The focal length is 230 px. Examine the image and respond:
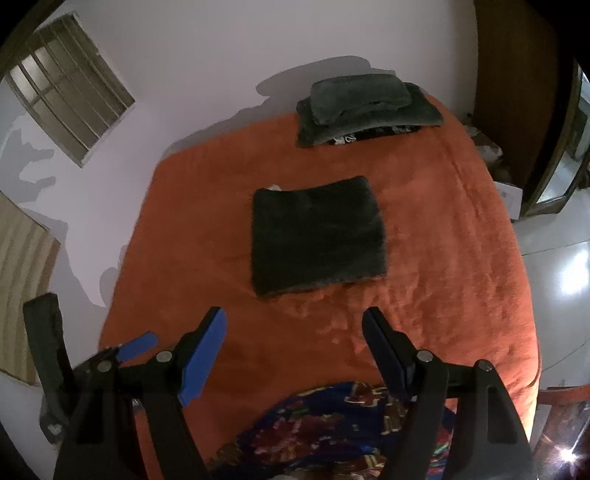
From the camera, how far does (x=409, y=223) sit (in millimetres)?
487

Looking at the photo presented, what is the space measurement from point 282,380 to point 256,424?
0.389 feet

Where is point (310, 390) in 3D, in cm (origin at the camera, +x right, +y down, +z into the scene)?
(3.2, 27.9, 37.8)

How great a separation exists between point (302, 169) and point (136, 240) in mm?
776

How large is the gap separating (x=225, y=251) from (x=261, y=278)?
168mm

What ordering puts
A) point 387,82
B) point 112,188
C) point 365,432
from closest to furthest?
point 365,432, point 387,82, point 112,188

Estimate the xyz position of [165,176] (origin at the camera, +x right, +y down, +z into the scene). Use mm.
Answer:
(-651, -356, 983)

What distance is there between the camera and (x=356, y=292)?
1.458 ft

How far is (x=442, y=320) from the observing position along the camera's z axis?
35.9 centimetres

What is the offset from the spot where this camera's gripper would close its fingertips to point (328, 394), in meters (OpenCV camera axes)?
(0.061, 0.230, 0.216)

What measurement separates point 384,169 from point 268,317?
0.491 m

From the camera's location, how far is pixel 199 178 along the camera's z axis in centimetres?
85.0

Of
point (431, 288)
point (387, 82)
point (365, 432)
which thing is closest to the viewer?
point (365, 432)

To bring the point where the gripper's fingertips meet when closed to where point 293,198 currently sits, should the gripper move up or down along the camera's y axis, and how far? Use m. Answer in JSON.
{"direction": "up", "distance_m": 0.162}

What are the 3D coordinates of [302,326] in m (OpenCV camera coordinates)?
(0.018, 0.168, 0.454)

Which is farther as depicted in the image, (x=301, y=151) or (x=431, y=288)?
(x=301, y=151)

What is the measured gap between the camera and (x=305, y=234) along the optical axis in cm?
52.9

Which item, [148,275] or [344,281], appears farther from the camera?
[148,275]

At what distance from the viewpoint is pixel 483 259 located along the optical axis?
0.376m

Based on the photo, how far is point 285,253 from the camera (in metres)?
0.522

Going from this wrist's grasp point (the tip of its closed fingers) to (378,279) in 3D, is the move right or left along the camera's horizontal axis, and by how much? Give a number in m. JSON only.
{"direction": "right", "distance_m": 0.171}

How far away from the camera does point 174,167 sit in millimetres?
988

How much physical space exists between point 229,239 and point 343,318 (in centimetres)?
38.6

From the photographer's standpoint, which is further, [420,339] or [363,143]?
[363,143]

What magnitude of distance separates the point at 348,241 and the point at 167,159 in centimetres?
111.8

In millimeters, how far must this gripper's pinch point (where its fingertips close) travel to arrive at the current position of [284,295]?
376

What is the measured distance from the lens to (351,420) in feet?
0.984
